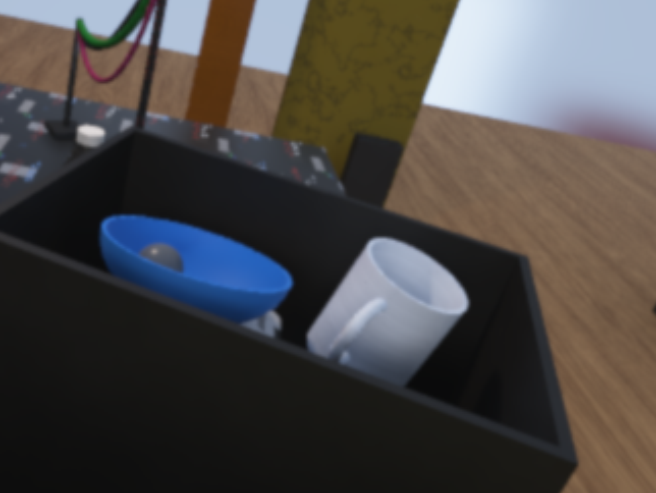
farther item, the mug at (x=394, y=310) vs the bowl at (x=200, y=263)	The bowl
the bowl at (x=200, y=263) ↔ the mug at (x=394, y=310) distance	18.1 centimeters
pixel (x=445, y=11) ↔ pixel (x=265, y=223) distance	208.0 centimeters
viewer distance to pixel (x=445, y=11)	249.1 centimeters
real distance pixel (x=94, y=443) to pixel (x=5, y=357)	8.5 centimeters
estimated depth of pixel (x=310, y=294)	66.5 centimeters
